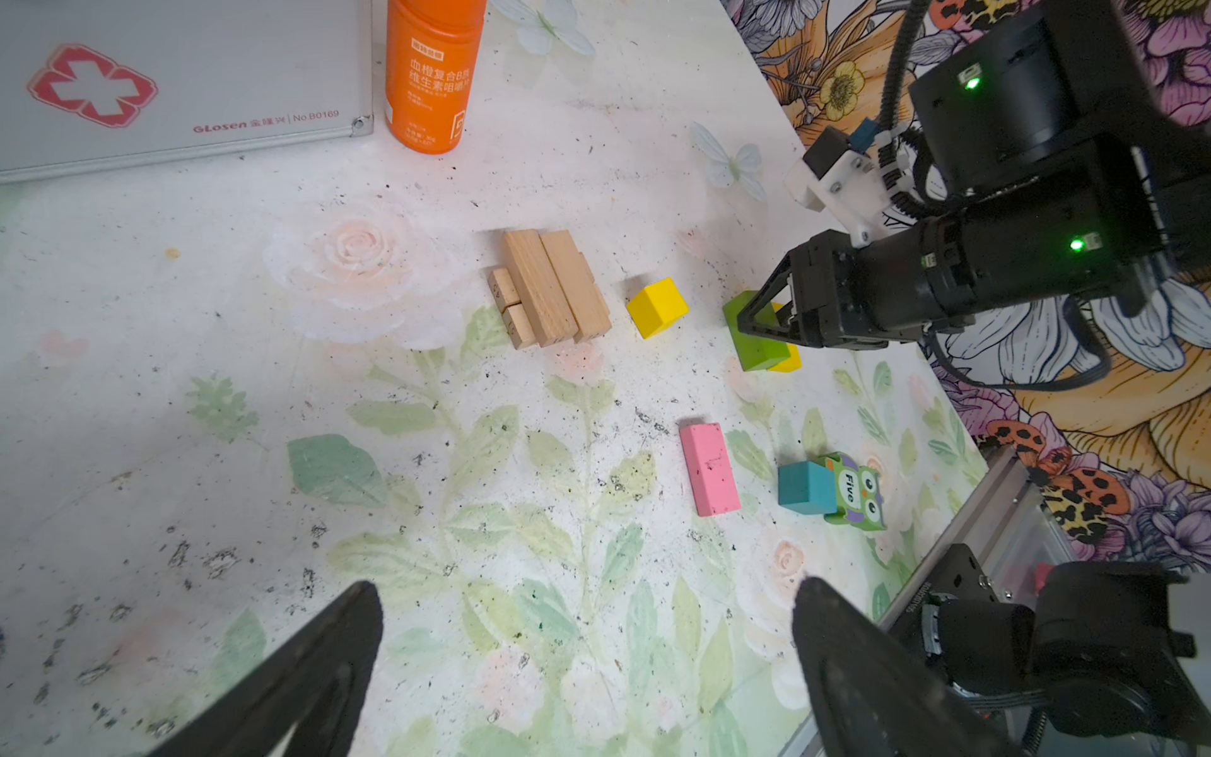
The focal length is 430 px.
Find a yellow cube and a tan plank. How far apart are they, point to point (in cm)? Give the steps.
Yellow cube: pixel (658, 306), depth ≈ 32.0 cm
Tan plank: pixel (569, 264), depth ≈ 29.7 cm
Offset in the image plane ≈ 7.0 cm
Depth offset = 32.0 - 29.7 = 2.3 cm
Straight-line distance = sqrt(offset in the image plane^2 + depth offset^2) = sqrt(7.0^2 + 2.3^2) = 7.4 cm
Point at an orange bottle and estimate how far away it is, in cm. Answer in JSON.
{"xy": [435, 29], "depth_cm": 23.7}
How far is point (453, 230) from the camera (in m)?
0.30
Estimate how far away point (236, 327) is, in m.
0.23
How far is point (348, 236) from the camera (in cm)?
26.7
